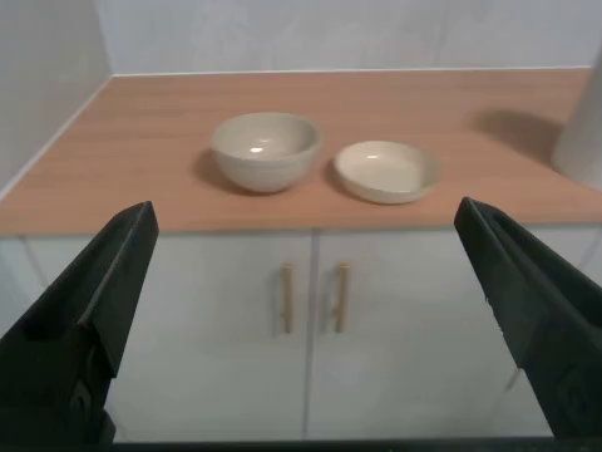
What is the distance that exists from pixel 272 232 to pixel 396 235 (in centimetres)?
16.1

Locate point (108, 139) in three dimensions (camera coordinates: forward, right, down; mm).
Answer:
(641, -310, -138)

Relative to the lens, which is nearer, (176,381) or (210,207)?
(210,207)

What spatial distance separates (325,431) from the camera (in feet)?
2.87

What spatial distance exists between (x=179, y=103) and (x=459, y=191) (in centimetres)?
54.1

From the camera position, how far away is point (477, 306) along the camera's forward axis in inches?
25.11

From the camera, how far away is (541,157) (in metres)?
0.64

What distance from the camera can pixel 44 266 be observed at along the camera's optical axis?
1.699 feet

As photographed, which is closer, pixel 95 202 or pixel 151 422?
pixel 95 202

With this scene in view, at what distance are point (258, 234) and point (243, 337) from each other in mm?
220

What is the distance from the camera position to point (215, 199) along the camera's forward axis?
1.681ft

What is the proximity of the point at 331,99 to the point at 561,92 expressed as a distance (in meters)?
0.48

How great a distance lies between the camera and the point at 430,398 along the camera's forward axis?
2.637ft

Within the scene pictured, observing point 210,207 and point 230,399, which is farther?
point 230,399

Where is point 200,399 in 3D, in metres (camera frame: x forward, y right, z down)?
(0.770, -0.194, 0.333)

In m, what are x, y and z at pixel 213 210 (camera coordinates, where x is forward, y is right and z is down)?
(0.492, -0.106, -0.019)

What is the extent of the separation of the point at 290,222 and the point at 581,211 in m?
0.36

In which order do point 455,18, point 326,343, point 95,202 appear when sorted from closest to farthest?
point 95,202, point 326,343, point 455,18

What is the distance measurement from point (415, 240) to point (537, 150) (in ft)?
0.94

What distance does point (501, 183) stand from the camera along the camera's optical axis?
56.7cm

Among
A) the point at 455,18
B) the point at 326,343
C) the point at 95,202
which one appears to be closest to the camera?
the point at 95,202

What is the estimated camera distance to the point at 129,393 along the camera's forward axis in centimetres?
74.0

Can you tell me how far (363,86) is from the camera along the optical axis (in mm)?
888
